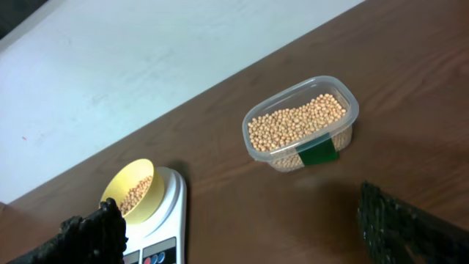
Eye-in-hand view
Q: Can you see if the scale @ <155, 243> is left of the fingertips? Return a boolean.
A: True
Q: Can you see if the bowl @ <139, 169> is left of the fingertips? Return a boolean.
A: True
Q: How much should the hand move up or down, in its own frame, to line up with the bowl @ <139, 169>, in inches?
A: down 7.3
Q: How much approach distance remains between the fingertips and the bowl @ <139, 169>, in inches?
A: 12.2
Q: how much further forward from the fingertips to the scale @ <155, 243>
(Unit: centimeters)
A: 19.8
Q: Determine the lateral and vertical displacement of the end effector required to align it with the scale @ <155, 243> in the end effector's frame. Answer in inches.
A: left 4.9, down 9.8
